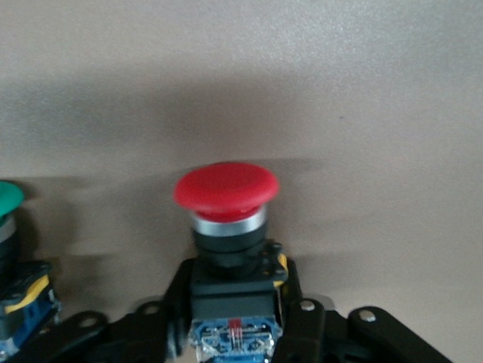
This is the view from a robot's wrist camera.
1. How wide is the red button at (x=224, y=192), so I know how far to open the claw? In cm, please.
4.0 centimetres.
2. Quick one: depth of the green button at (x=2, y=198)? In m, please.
0.130 metres.
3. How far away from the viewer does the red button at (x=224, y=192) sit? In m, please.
0.123 metres.
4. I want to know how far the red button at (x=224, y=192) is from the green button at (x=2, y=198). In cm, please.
8.8 centimetres.
